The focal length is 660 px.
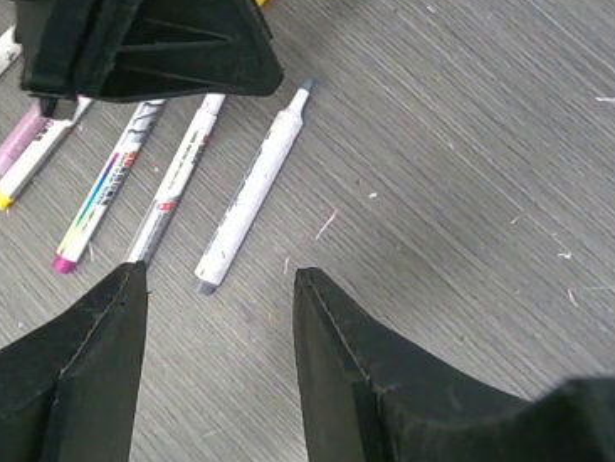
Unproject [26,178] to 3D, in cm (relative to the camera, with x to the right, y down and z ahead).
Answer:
(-13.8, -2.5, 30.9)

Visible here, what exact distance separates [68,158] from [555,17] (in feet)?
0.782

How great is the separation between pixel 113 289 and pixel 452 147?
0.718 ft

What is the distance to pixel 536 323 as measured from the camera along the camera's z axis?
0.995 ft

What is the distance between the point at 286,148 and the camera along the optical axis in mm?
306

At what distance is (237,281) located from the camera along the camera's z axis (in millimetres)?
310

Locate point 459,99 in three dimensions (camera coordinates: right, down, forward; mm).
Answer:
(69, -60, 309)

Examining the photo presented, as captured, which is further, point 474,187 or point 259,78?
point 474,187

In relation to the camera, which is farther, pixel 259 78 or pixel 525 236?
pixel 525 236

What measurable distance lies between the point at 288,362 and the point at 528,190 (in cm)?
13.2

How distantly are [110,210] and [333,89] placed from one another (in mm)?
122

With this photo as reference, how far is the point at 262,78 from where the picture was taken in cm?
24.7

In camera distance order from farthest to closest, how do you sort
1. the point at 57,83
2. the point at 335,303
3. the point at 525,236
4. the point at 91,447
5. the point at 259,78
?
the point at 525,236 → the point at 259,78 → the point at 57,83 → the point at 335,303 → the point at 91,447

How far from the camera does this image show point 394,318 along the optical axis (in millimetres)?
306

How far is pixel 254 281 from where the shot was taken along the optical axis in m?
0.309

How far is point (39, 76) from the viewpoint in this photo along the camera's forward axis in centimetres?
17.7

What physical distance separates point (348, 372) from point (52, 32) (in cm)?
12.9

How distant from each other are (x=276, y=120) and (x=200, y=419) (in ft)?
0.470

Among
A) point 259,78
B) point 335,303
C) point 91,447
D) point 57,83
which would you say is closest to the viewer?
point 91,447

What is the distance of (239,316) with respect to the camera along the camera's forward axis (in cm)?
30.9

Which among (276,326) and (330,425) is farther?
(276,326)

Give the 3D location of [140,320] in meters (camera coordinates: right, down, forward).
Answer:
(-0.035, 0.019, 0.135)

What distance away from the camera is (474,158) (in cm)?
30.7
